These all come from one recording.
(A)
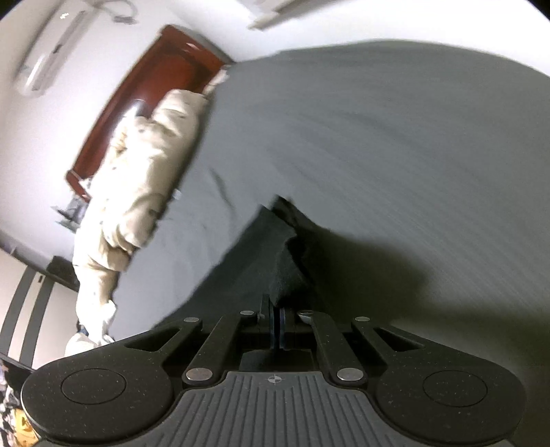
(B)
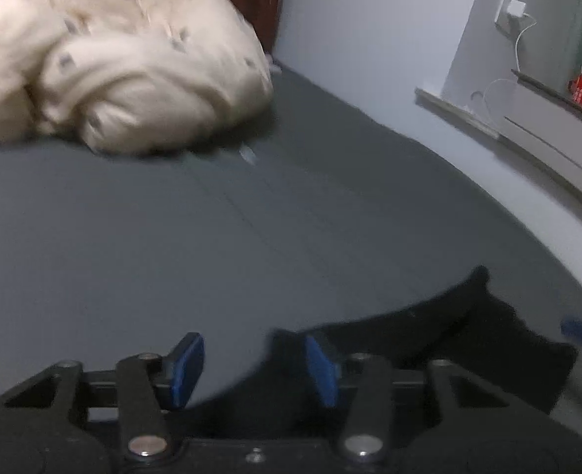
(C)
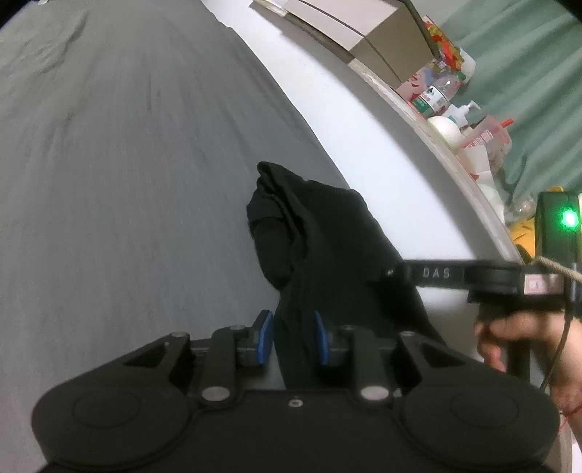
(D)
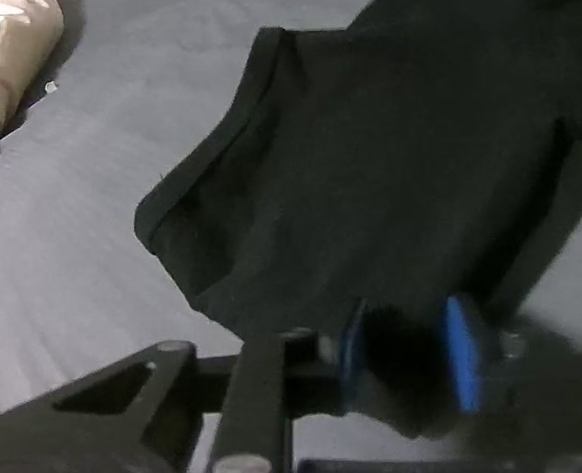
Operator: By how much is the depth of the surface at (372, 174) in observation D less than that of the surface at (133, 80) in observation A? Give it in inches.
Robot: 44.7 inches.
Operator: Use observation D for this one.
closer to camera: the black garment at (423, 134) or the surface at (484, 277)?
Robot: The surface at (484, 277).
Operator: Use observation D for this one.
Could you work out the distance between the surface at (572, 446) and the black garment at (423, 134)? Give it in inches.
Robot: 7.1 inches.
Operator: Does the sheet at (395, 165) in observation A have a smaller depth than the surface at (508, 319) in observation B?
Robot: Yes.
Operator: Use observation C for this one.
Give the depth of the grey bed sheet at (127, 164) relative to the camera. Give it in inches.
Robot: 6.4 inches.
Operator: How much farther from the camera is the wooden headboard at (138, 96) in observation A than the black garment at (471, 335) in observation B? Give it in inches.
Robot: 43.6 inches.
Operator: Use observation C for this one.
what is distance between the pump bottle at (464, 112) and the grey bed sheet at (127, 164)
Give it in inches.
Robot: 30.5 inches.
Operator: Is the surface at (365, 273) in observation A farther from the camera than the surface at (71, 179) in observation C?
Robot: Yes.
